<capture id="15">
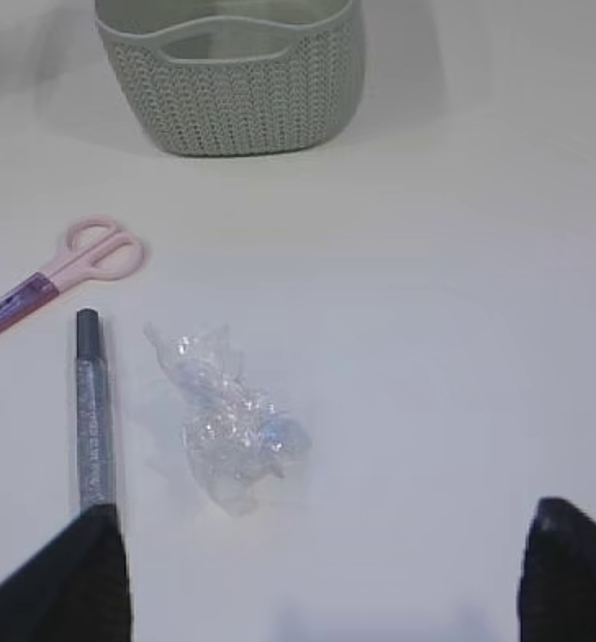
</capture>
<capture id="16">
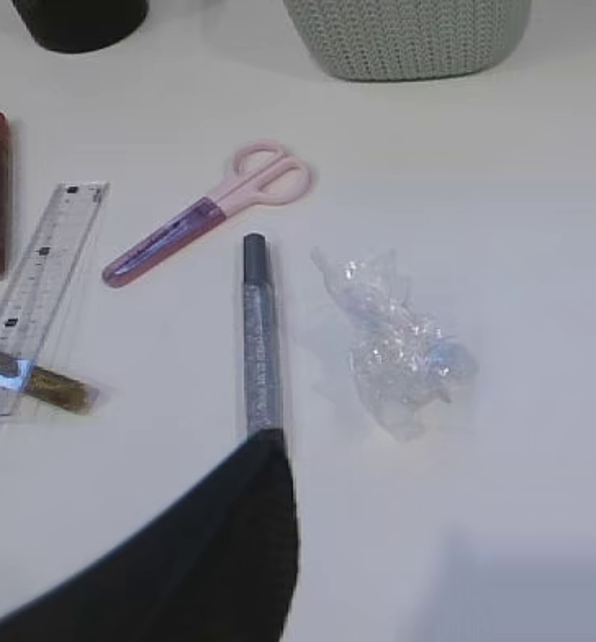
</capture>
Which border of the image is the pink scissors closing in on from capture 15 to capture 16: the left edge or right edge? right edge
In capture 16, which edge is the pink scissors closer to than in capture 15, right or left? right
